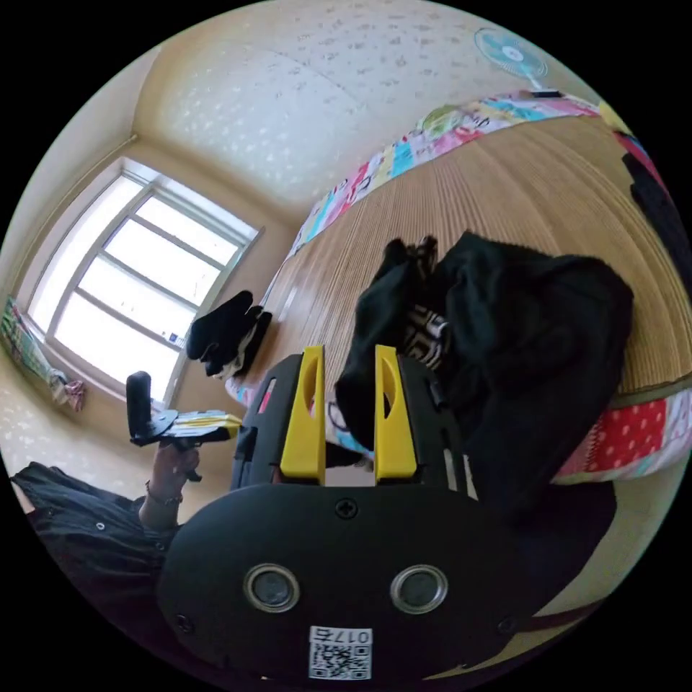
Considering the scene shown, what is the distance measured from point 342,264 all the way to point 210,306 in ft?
4.149

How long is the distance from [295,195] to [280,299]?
1.242 m

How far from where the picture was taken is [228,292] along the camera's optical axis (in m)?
1.368

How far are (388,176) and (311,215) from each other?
899 millimetres

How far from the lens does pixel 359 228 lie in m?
0.561

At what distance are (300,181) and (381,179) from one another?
1043 millimetres

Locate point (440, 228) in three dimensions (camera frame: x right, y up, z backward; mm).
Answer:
(173, 227, -303)

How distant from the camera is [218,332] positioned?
677 mm

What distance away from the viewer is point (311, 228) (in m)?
1.067

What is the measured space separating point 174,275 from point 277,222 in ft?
3.391

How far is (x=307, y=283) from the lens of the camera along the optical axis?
66.9 cm

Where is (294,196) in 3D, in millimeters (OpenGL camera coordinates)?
(-434, 1344, -1403)

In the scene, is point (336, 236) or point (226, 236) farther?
point (226, 236)

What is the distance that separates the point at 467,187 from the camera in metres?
0.284

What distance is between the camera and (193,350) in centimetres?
63.6

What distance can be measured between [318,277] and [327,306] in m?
0.190

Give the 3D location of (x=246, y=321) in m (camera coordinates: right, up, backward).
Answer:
(-0.409, 0.132, -0.779)

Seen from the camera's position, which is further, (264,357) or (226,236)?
(226,236)

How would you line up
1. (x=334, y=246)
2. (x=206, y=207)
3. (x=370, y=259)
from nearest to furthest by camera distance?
1. (x=370, y=259)
2. (x=334, y=246)
3. (x=206, y=207)

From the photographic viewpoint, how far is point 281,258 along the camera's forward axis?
161.8 centimetres

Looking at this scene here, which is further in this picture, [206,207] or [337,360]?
[206,207]

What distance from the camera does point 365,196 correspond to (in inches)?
26.48

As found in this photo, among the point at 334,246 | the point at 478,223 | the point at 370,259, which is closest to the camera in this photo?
the point at 478,223
